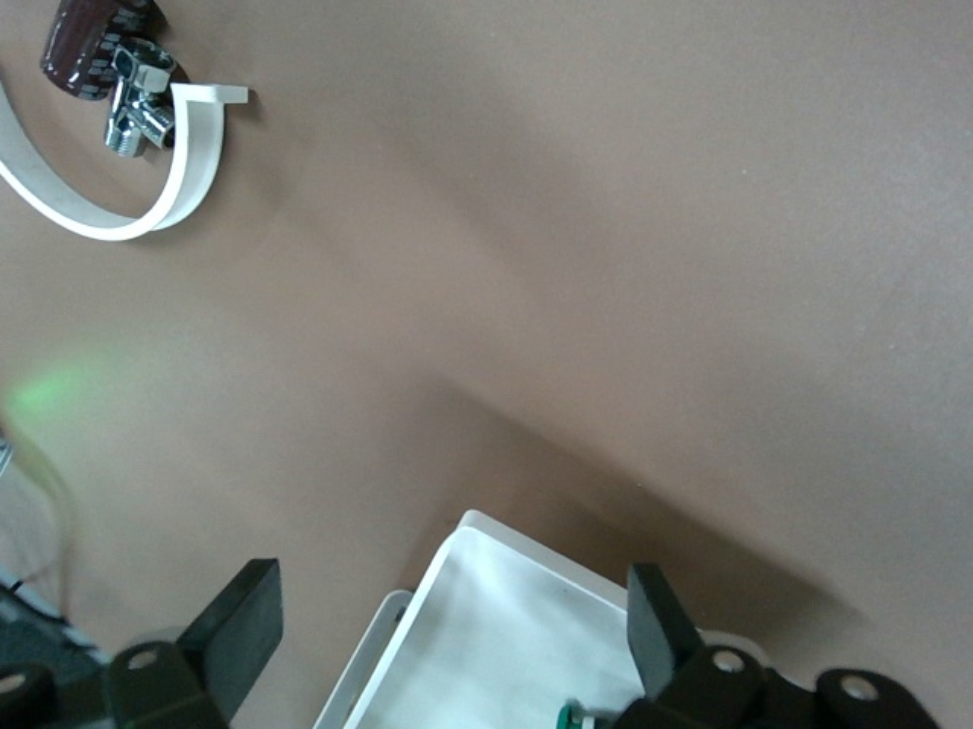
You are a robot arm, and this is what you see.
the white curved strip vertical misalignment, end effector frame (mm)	up 181
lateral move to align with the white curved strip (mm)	left 131
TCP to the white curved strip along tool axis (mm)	133
